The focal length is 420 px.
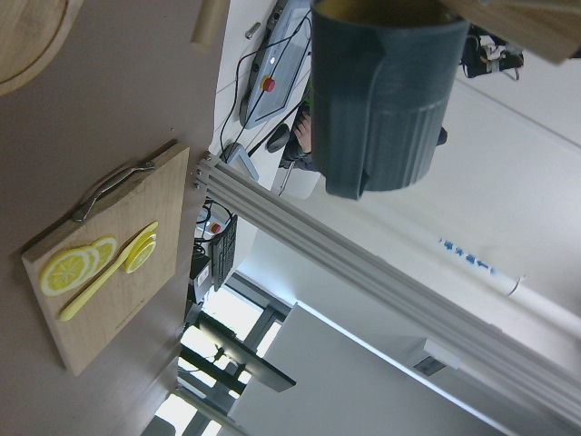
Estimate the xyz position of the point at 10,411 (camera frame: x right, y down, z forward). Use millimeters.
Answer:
(-371, 253, 554)

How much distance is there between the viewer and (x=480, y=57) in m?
0.97

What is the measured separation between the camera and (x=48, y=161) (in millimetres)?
366

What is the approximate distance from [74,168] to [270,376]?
37.97 inches

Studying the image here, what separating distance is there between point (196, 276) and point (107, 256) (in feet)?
2.14

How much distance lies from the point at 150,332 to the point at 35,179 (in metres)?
0.63

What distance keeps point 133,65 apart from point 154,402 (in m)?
1.33

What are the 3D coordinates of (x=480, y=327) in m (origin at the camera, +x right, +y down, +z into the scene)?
(0.265, 0.149, 0.589)

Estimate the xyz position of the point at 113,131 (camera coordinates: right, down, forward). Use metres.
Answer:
(-0.179, -0.090, 0.424)

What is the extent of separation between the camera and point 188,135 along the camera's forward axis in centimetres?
57.0

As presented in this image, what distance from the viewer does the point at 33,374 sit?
1.822 feet

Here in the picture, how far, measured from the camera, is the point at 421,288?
1.975 ft

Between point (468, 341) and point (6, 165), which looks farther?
point (468, 341)

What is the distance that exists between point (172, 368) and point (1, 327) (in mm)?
982

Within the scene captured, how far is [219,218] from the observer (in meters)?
1.18

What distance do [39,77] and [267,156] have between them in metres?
1.07

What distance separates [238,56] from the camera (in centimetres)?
80.4

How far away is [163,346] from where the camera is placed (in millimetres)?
1094

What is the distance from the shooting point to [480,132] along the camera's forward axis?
2358mm

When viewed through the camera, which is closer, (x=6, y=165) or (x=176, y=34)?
(x=6, y=165)

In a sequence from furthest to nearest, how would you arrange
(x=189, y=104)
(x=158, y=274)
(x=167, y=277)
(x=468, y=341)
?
(x=167, y=277), (x=158, y=274), (x=468, y=341), (x=189, y=104)

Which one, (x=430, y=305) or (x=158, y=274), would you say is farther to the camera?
(x=158, y=274)

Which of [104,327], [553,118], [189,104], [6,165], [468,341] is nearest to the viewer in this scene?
[6,165]
